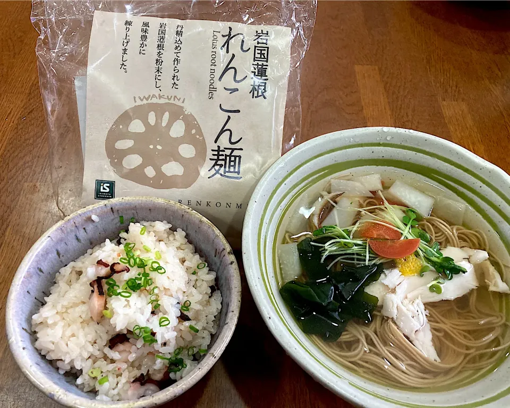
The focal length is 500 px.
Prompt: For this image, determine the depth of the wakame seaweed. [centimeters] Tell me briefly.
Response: Somewhere near 27.1 cm.

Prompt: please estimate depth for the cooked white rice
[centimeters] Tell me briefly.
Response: It's roughly 24.8 cm from the lens.

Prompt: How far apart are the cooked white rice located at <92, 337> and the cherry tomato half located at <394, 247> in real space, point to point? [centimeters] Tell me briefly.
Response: About 17.1 cm.

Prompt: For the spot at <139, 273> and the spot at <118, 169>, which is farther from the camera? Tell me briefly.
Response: The spot at <118, 169> sits farther back.

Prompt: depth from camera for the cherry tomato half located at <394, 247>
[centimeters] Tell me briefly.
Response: 28.8 cm from the camera.

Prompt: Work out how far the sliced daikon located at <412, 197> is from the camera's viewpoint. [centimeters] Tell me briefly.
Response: About 31.0 cm from the camera.

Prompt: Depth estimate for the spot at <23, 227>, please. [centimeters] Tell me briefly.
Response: 31.7 cm or so.

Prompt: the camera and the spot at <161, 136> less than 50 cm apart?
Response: Yes

